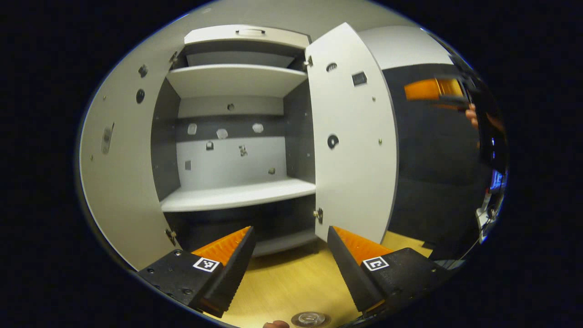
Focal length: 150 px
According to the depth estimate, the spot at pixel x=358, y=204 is 285 mm from the camera.
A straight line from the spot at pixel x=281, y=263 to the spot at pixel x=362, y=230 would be 332 mm long.
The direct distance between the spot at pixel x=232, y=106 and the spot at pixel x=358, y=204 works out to 617 mm.
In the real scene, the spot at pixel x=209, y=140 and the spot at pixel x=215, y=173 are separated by 157 mm, point to point.
